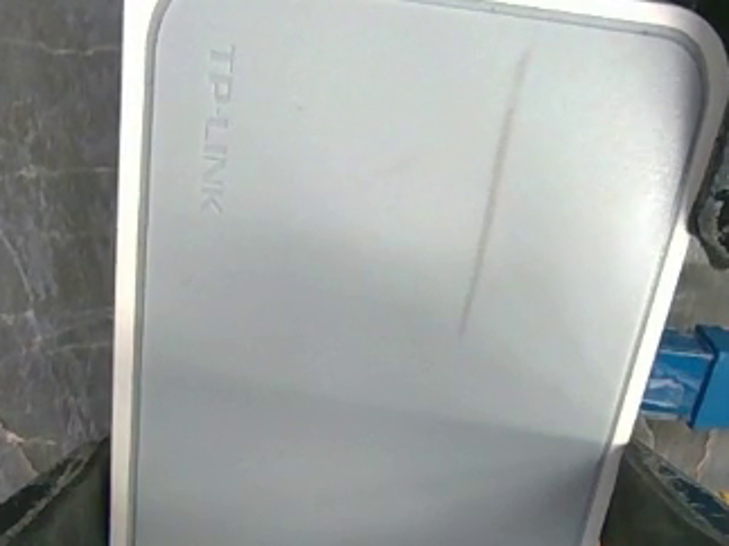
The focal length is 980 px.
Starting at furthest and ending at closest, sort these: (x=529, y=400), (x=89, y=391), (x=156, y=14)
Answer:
(x=89, y=391) → (x=529, y=400) → (x=156, y=14)

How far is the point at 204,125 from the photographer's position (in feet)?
0.365

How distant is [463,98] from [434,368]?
0.114 ft

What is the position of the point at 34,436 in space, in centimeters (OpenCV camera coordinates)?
(-5.1, 2.5, 15.0)

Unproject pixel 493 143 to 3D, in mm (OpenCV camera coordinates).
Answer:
(15, -15, 114)

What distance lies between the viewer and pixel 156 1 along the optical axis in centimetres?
10.6

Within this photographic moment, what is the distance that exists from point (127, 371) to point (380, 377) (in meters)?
0.032

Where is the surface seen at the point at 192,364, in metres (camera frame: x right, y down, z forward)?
(-0.021, 0.012, 0.123)

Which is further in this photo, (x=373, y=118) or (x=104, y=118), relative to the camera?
(x=104, y=118)

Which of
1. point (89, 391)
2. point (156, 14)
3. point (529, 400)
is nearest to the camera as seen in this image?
point (156, 14)

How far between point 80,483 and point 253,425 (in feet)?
0.076

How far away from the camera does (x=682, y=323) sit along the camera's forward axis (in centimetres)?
15.9

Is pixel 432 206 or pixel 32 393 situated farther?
pixel 32 393

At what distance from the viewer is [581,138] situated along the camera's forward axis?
11.4cm

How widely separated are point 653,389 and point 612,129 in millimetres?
42

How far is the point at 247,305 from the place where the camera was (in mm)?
120

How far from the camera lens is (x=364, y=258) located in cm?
11.9

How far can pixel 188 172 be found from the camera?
11.3 centimetres

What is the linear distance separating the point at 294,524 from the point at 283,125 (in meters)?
0.056

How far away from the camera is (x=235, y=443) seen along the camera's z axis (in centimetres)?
12.8

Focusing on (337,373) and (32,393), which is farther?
(32,393)

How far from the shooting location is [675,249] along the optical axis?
0.120 m

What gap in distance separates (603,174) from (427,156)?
0.069 feet
